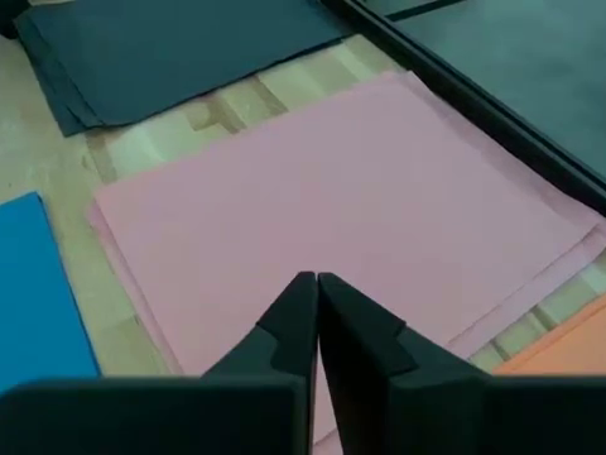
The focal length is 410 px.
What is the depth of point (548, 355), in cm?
25.1
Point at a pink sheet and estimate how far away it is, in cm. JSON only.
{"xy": [365, 190], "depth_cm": 32.7}
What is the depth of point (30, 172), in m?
0.333
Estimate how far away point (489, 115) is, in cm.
36.0
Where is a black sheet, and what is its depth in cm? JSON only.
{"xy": [130, 56], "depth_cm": 42.5}
